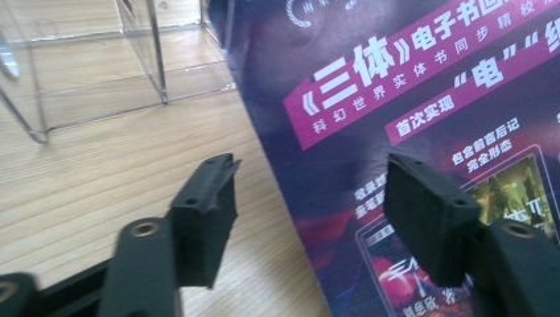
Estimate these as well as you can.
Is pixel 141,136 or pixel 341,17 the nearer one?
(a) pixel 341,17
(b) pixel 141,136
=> (a)
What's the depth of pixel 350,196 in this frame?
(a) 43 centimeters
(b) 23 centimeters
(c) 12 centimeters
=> (c)
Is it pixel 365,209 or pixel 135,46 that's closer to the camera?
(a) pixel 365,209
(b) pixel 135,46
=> (a)
